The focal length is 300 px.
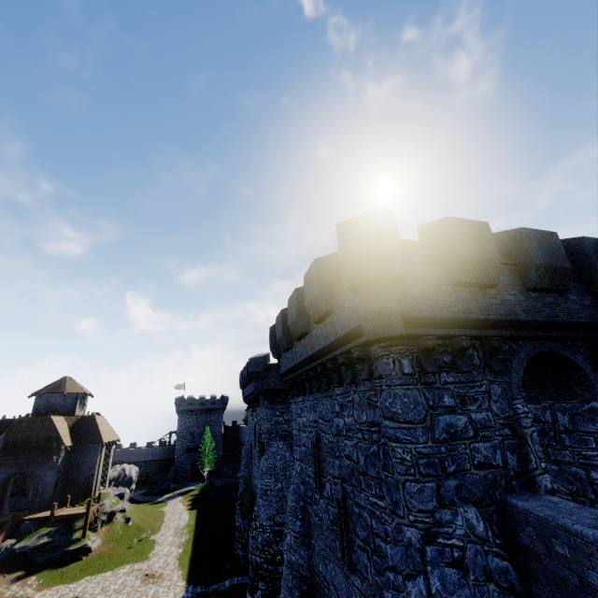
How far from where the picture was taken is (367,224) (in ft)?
24.4

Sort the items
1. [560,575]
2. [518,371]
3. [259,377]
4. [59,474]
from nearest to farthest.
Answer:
1. [560,575]
2. [518,371]
3. [259,377]
4. [59,474]

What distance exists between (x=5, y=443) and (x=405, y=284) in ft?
145

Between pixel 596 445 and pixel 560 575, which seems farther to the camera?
pixel 596 445

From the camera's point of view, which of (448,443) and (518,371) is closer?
(448,443)

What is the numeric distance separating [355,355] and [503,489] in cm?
427

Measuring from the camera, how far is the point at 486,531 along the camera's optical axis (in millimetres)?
5996

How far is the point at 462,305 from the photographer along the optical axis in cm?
759

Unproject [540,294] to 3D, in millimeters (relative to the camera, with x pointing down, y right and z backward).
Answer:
(-119, 6860, -8492)

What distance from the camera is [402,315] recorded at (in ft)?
22.7

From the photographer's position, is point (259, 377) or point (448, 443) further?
point (259, 377)

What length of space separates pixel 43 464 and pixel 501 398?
141ft

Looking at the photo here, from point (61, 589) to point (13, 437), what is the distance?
1650cm

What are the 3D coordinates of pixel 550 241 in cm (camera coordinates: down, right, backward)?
(-166, 728, -865)

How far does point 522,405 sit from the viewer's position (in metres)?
7.40

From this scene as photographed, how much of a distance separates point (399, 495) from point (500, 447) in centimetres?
270

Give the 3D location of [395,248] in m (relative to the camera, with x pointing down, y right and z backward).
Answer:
(-1.18, 2.24, -6.94)

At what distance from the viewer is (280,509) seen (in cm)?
2153

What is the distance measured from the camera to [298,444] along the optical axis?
547 inches

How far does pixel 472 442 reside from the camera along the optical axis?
269 inches

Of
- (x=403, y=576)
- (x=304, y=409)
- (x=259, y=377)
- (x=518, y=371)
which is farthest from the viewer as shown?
(x=259, y=377)

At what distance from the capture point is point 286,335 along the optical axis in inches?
543

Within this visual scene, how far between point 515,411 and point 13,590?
121 ft
